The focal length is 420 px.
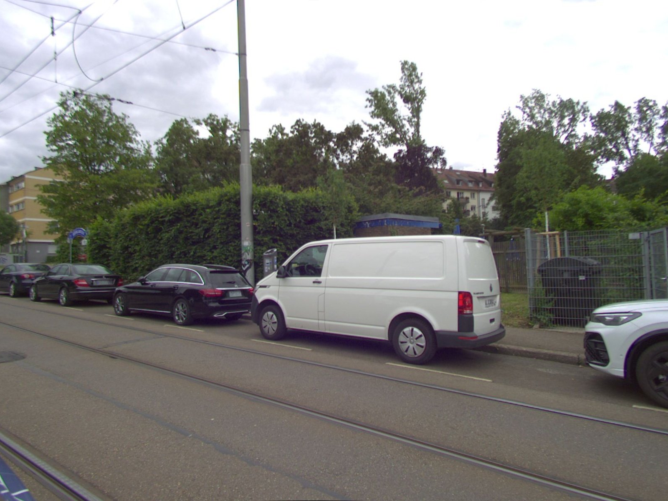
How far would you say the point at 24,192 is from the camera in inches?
2094

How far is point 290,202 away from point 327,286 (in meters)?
7.84

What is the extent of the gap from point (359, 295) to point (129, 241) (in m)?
15.1

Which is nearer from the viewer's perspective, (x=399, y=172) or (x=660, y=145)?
(x=399, y=172)

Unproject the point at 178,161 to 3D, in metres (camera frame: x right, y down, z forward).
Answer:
(-18.74, -10.36, 49.27)

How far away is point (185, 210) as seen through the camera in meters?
16.0

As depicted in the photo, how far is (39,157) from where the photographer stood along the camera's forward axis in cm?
2367

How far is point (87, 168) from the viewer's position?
2659 cm

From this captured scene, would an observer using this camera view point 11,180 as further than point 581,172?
Yes

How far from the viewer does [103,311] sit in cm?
1162

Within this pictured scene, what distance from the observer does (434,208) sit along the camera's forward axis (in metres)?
25.1

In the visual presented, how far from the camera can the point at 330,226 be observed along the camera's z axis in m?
16.2

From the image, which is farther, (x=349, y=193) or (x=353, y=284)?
(x=349, y=193)

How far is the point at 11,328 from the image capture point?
8.25 metres

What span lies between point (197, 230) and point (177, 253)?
5.05 ft

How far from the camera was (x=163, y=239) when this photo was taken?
17.0m

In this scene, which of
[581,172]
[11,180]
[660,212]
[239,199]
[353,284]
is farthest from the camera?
[11,180]

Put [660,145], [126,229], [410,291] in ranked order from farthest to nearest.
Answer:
[660,145] > [126,229] > [410,291]

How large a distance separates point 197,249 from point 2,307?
6140mm

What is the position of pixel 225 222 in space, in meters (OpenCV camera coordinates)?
(-3.93, -0.99, 14.98)

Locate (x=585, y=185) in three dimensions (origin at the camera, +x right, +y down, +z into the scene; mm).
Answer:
(7922, -1994, 13473)

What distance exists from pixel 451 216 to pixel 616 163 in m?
71.9

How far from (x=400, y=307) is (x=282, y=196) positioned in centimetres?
887
